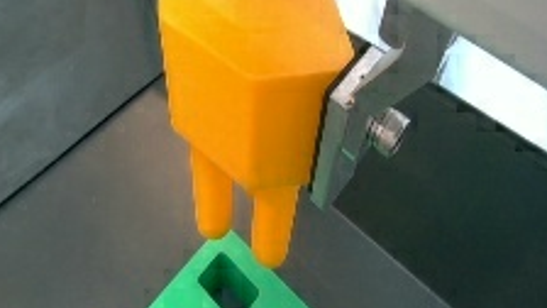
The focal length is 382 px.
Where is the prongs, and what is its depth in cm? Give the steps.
Location: (269, 216)
Endpoints: (253, 222), (291, 228)
Span in pixels = sqrt((291 - 253)**2 + (228 - 222)**2) = 38 px
True span ~ 1.7 cm
Distance = focal length * true span / span in pixels = 382 * 1.7 / 38 = 17.1 cm
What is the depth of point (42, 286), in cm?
41.9
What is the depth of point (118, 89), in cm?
55.0
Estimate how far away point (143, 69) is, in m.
0.570
